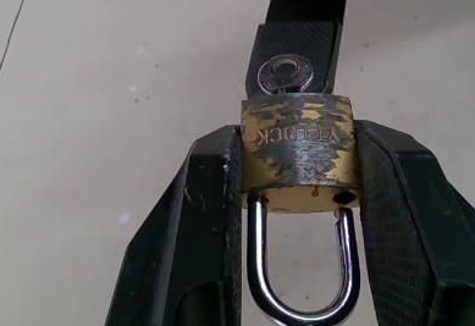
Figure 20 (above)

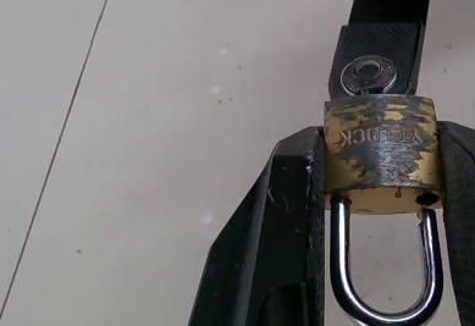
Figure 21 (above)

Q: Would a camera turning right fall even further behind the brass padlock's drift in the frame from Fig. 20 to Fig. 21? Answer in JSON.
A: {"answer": "no"}
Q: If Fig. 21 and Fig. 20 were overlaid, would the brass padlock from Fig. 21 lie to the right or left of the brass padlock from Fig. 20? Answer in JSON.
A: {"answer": "right"}
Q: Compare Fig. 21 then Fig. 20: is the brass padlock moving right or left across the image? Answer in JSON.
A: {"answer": "left"}
